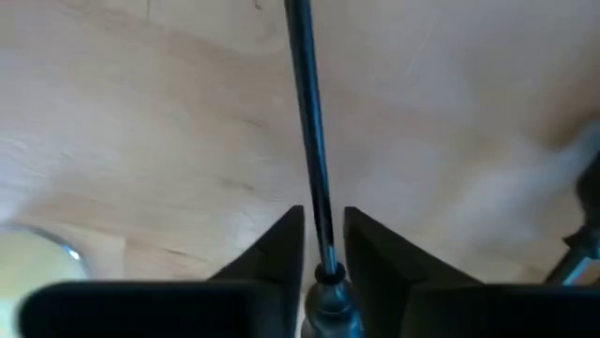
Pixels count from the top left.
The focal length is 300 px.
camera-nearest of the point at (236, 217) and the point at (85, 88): The point at (85, 88).
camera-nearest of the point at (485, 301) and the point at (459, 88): The point at (485, 301).
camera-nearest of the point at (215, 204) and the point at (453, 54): The point at (453, 54).
